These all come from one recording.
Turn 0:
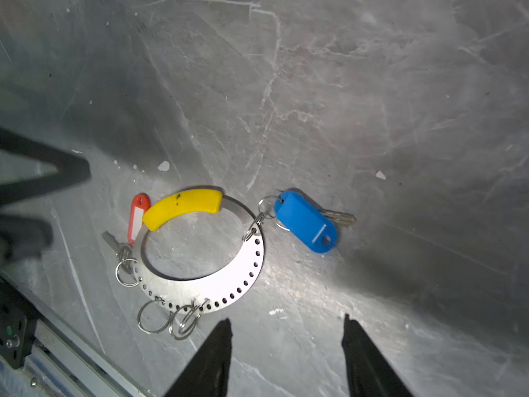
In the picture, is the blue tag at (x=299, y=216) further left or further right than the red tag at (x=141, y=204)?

Right.

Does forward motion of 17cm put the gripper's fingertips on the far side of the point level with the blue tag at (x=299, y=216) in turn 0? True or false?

True.

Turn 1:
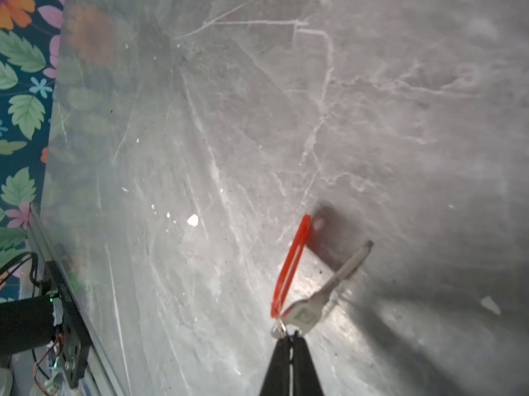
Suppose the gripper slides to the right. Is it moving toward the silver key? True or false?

True.

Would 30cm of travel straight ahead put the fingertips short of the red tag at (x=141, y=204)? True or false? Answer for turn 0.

False.

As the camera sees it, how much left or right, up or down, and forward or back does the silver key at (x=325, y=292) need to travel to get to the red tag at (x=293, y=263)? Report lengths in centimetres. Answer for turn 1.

Left 1.5cm, up 1.1cm, forward 1.0cm.

